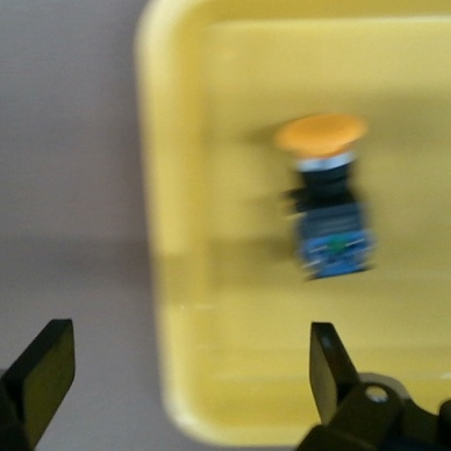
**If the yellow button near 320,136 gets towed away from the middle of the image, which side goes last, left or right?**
Left.

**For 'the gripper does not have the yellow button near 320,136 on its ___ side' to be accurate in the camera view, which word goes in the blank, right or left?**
Left.

